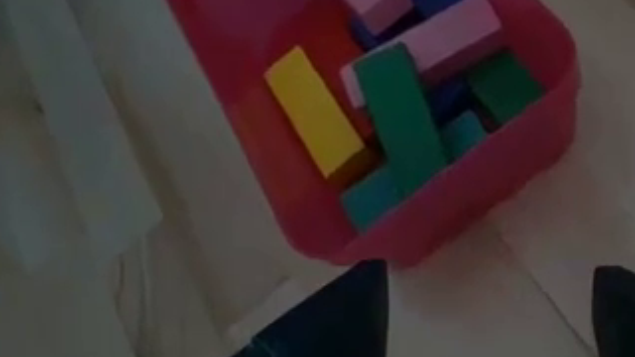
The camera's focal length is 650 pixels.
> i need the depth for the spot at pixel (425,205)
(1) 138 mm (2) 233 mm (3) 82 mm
(2)
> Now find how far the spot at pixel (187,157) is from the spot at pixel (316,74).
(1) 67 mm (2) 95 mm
(2)
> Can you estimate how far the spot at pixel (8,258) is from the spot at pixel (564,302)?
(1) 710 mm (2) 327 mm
(2)
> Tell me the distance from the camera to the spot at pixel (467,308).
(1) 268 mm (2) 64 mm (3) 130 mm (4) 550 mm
(1)
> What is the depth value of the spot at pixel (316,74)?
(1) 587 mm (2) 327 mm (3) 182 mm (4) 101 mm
(2)
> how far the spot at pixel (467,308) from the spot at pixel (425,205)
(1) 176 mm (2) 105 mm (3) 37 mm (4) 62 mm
(4)
